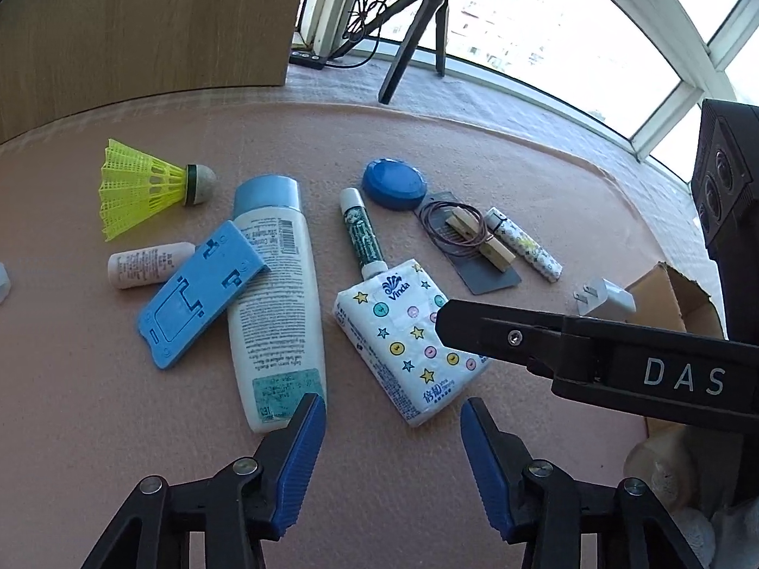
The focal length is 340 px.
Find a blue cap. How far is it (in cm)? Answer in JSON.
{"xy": [395, 183], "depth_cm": 23.6}
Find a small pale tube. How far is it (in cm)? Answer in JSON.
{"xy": [142, 264], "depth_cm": 14.2}
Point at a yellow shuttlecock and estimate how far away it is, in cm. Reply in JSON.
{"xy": [136, 185], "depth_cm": 14.0}
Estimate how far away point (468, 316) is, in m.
0.123
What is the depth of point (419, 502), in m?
0.153
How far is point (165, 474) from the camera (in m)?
0.118
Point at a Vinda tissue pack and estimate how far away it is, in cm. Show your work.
Pixel: (391, 324)
Opposite edges: (370, 278), (452, 399)
Size in the image = sqrt((452 - 370)^2 + (399 - 278)^2) = 146 px
Real size: about 7.3 cm
Depth = focal length * real size / size in the image = 340 * 7.3 / 146 = 17.0 cm
